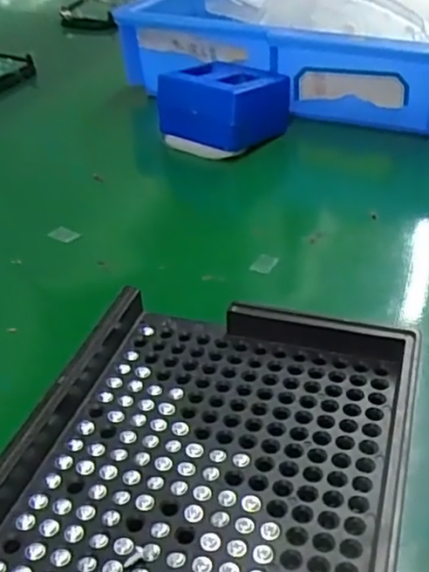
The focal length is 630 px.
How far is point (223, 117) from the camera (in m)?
0.31
